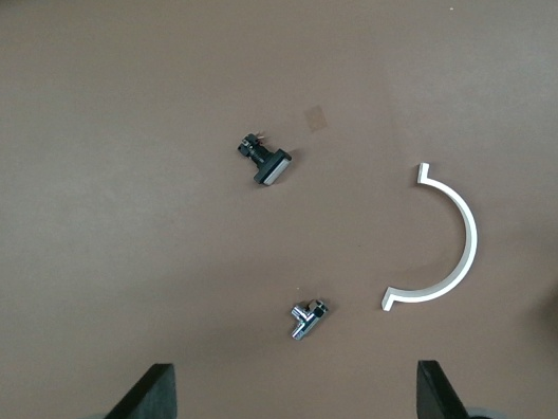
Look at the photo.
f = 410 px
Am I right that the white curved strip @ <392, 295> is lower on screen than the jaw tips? no
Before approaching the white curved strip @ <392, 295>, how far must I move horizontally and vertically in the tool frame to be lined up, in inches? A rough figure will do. 4 right, 3 down
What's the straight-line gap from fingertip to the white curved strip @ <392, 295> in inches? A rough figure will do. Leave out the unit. 15
